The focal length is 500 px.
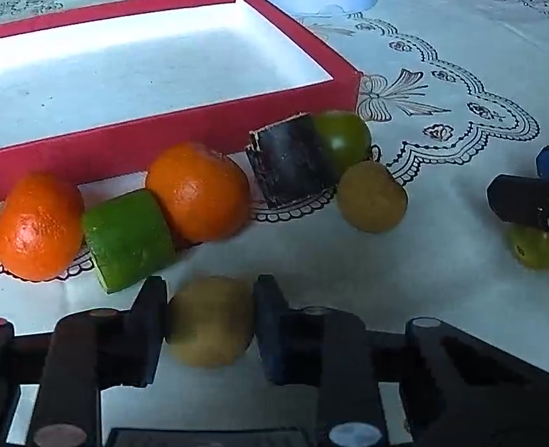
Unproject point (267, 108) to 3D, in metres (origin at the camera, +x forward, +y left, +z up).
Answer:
(0.246, 0.003, 0.057)

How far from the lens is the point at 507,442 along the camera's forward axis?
0.199 ft

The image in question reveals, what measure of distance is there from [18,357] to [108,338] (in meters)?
0.020

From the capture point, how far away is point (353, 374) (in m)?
0.083

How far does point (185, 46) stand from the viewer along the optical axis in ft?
1.195

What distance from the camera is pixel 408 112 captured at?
30.1cm

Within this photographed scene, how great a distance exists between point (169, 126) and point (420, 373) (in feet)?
0.579

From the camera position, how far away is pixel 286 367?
0.106 metres

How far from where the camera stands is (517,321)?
181mm

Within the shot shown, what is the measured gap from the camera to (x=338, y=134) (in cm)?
23.1

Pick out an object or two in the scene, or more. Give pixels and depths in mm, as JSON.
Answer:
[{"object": "red tray", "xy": [80, 158], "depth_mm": 223}, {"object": "brown longan", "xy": [209, 321], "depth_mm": 138}]

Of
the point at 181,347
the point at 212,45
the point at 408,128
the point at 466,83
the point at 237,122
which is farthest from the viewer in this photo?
the point at 212,45

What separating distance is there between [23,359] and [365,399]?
6.8cm

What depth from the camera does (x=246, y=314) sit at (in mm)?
143

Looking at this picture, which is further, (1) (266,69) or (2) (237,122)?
(1) (266,69)

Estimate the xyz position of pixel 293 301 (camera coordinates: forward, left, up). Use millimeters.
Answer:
(190, -7, -30)

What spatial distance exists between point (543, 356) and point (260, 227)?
0.430 ft

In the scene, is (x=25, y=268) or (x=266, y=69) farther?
(x=266, y=69)
